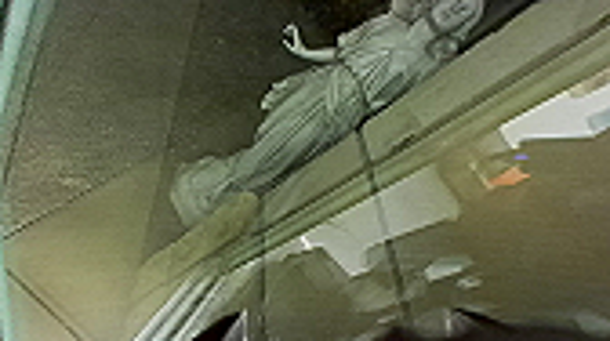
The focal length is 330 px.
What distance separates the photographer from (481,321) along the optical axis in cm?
10.5

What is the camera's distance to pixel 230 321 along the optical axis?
119mm

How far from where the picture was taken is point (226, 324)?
0.12m
